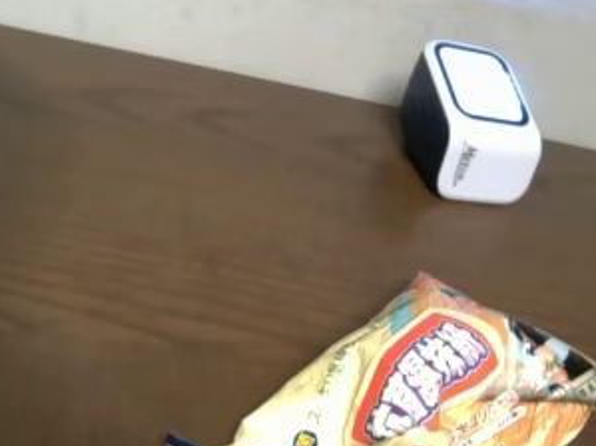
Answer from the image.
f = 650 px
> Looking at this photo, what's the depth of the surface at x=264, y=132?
~52.5 cm
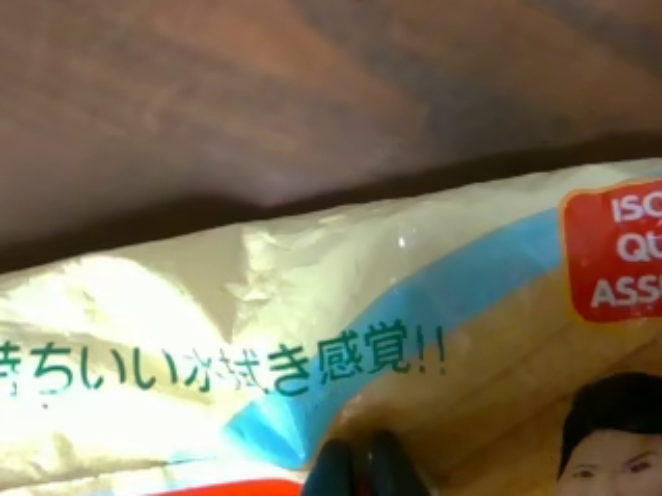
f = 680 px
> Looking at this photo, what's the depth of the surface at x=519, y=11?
~9.7 cm
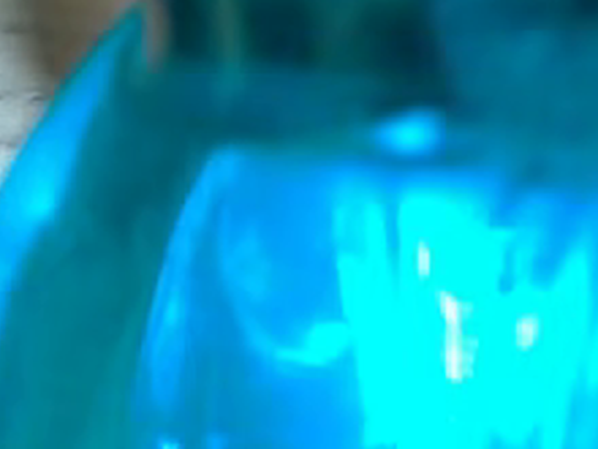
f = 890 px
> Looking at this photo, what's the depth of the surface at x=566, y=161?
~7.8 cm
